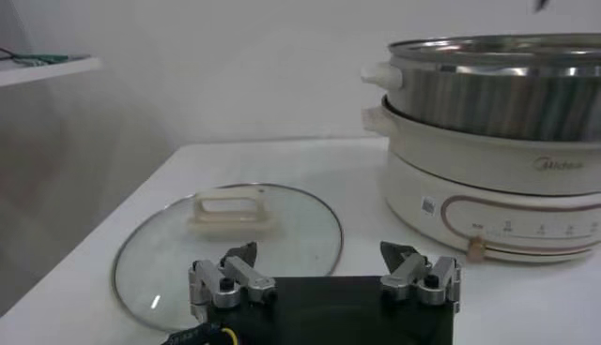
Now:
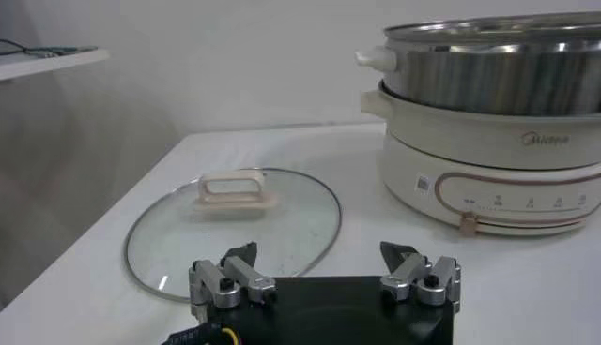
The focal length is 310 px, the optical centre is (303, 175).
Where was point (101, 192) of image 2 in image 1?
[90, 203]
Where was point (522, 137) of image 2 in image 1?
[534, 162]
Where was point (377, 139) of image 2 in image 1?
[379, 155]
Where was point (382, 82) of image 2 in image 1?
[386, 99]
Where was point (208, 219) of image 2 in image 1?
[203, 239]
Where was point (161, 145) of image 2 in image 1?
[154, 156]
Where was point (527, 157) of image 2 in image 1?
[539, 183]
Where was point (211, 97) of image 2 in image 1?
[207, 107]
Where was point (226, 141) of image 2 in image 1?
[222, 153]
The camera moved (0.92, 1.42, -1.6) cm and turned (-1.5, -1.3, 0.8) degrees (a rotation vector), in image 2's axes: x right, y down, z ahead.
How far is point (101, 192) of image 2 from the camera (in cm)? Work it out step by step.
Same point in image 1: (90, 203)
Lens distortion: small
With the camera's turn undone = (90, 203) rotated by (1.5, 1.3, -0.8) degrees = (101, 197)
Disparity in y = 197 − 192 = 5 px, too small to triangulate
Estimated depth ≈ 86.1 cm
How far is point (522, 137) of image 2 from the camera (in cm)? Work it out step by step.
Same point in image 1: (534, 162)
Lens distortion: small
With the camera's turn undone = (534, 162) rotated by (1.5, 1.3, -0.8) degrees = (545, 150)
Disparity in x = 545 − 522 = 23 px
Pixels from centre = 545 − 303 = 242 px
Depth = (focal length × move right − pixels from centre × move ahead) / disparity = (310 × 0.92 − 242 × (-1.6)) / 23 = (285.2 − (-387.2)) / 23 = 672.4 / 23 = 29.2 cm
